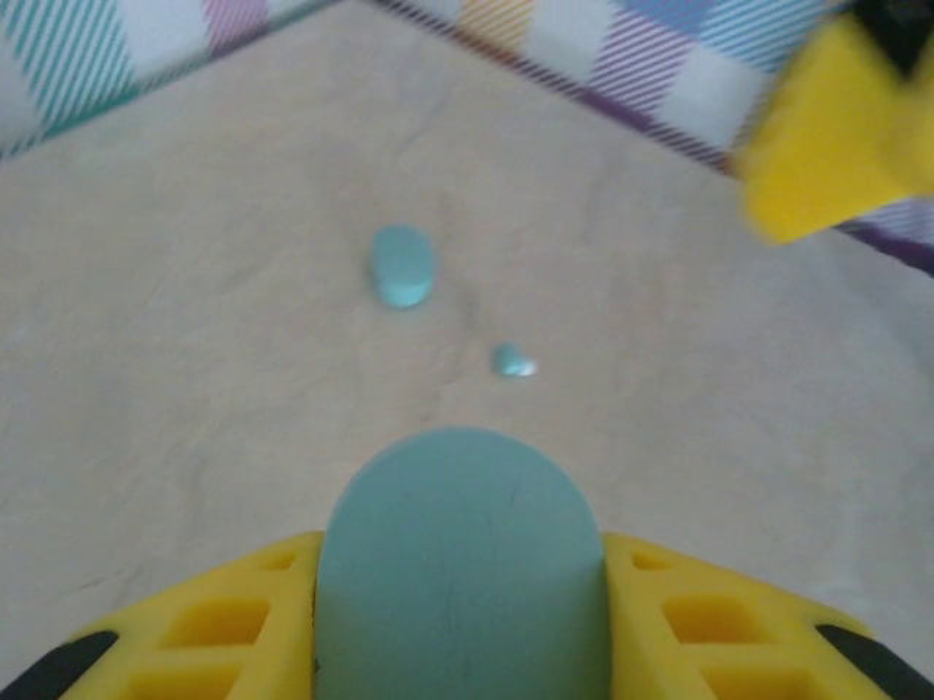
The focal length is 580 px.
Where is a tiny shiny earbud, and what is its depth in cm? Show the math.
Pixel: (512, 360)
Edge pixels: (491, 360), (531, 360)
Span in pixels = 531 - 491 = 40 px
Physical span ~ 2.7 cm
Distance from the camera = focal length * physical span / span in pixels = 580 * 2.7 / 40 = 39.1 cm
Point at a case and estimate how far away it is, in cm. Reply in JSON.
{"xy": [458, 496], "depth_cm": 7.6}
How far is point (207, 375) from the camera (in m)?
0.325
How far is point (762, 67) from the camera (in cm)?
58.3
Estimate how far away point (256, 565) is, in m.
0.076
